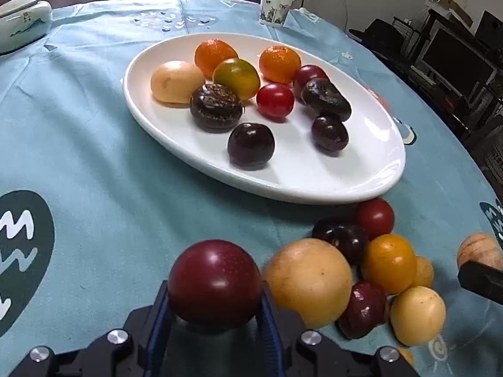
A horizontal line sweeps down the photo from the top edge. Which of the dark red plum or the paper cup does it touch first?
The paper cup.
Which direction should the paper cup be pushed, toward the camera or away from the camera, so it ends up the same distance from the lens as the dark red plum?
Toward the camera.
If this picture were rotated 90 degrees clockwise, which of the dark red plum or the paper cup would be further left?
The dark red plum.
